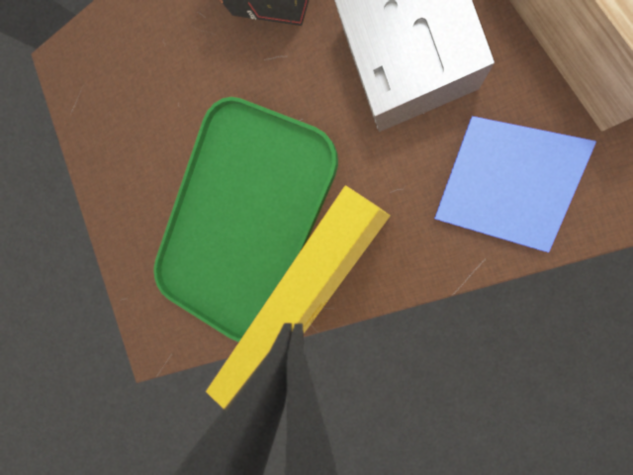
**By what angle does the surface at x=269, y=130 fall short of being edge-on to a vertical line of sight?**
90°

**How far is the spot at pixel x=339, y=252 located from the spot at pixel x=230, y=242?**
0.221 m

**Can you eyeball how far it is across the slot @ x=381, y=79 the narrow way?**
0.009 m

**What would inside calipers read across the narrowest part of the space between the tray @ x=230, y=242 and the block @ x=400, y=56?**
0.047 m

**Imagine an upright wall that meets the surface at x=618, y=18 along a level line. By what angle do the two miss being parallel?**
89°

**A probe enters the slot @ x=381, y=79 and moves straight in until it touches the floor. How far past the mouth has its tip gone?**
0.007 m

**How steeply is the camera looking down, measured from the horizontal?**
73°

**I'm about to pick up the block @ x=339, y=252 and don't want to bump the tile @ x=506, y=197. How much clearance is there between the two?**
0.042 m

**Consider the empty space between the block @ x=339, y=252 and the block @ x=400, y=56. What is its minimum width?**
0.072 m

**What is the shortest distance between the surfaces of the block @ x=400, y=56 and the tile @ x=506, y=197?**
0.023 m

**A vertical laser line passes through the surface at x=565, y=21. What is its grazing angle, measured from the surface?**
0°

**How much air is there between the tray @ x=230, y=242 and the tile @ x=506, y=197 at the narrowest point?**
0.108 m

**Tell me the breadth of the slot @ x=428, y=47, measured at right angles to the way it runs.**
0.012 m

